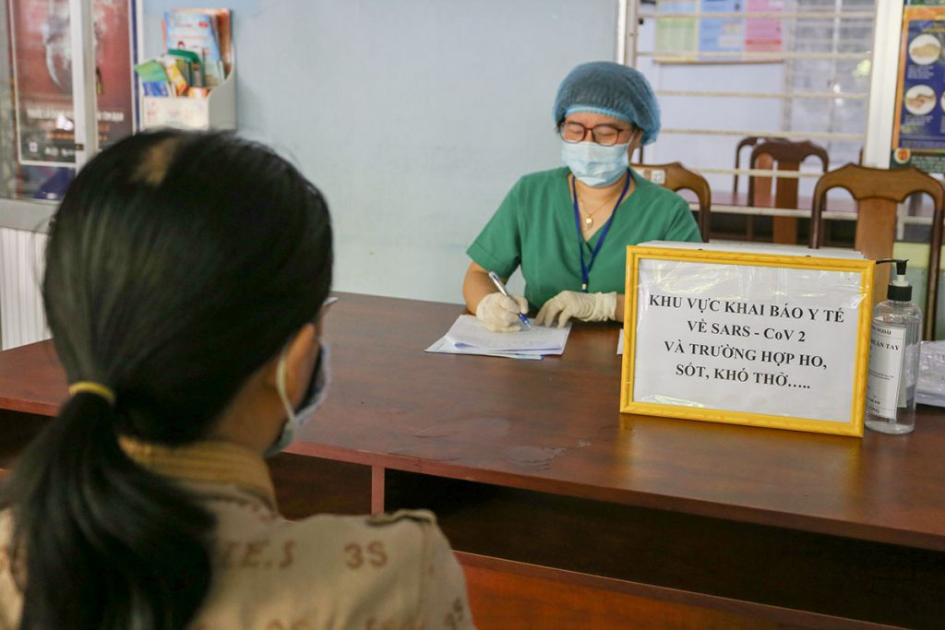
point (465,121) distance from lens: 131 inches.
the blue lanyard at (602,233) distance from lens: 101 inches.
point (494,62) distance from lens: 128 inches.
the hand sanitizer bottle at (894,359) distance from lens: 72 inches.
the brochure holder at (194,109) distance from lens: 136 inches.
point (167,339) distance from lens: 50 inches.
